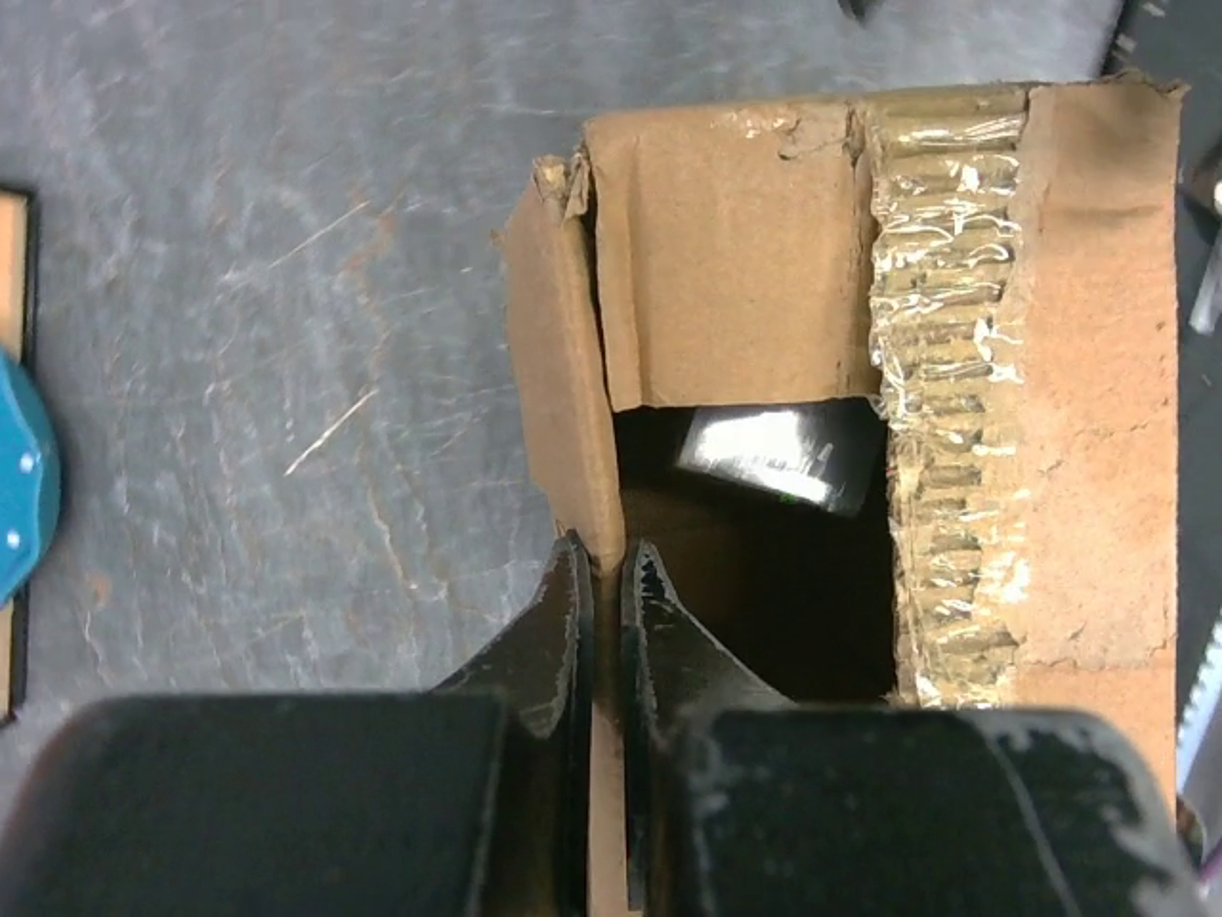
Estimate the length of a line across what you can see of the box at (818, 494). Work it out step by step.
Physical size ≈ 11.1 cm
Endpoints: (557, 516), (1175, 466)
Apparent size = sqrt((1175 - 557)^2 + (516 - 466)^2) = 620 px
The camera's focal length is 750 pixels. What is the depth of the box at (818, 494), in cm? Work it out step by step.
Depth = focal length * physical size / apparent size = 750 * 11.1 / 620 = 13.4 cm
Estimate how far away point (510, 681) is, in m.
0.08
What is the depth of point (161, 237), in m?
0.37
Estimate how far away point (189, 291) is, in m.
0.37
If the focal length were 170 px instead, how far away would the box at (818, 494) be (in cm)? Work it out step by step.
Depth = focal length * physical size / apparent size = 170 * 11.1 / 620 = 3.0 cm
